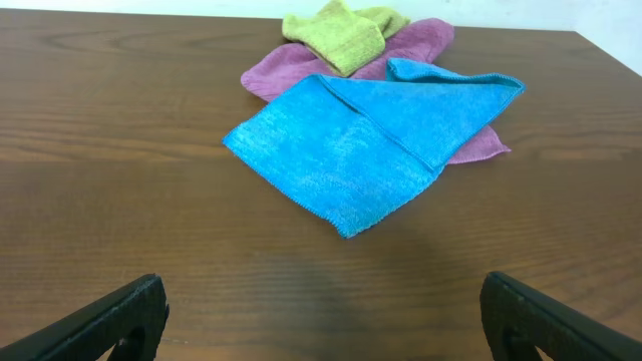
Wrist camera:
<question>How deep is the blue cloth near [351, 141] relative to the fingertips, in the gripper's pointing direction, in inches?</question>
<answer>9.1 in</answer>
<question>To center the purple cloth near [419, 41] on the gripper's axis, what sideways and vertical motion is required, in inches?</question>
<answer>right by 5.4 in / up by 2.3 in</answer>
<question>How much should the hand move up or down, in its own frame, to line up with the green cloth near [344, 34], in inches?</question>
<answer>up by 2.6 in</answer>
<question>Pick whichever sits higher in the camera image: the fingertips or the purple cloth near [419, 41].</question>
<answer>the purple cloth near [419, 41]</answer>
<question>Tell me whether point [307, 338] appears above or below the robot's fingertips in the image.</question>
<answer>below</answer>
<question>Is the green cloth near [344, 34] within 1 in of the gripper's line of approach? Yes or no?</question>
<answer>no</answer>
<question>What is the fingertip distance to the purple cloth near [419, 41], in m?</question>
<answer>0.438 m</answer>
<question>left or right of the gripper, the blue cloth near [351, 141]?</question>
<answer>right</answer>
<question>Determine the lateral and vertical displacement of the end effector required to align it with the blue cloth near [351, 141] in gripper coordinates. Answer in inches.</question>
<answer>right by 1.2 in / down by 1.1 in</answer>
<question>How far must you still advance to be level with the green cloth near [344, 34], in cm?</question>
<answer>37.9 cm</answer>
